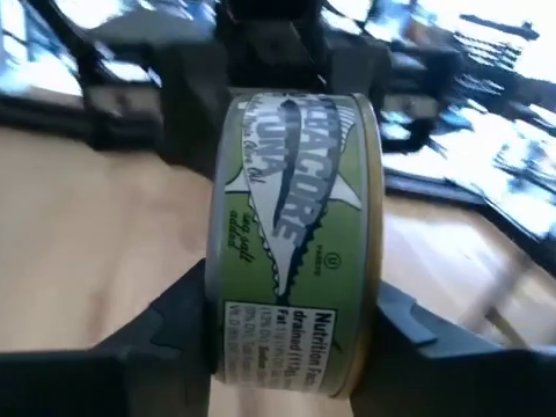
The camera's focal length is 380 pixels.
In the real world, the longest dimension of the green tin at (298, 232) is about 7 cm.
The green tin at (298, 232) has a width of 3 cm.
